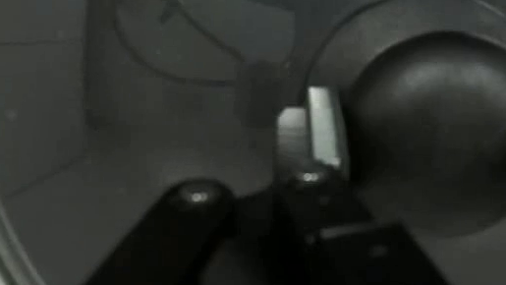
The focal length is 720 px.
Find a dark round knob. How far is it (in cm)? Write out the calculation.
Location: (446, 113)
Endpoints: (423, 231), (460, 39)
Apparent span = √((460 - 423)² + (231 - 39)²) = 196 px
Physical span ≈ 4.2 cm
Depth = focal length · physical span / apparent span = 720 · 4.2 / 196 = 15.4 cm
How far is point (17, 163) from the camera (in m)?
0.199
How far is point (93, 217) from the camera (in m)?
0.203
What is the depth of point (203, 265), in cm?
10.4
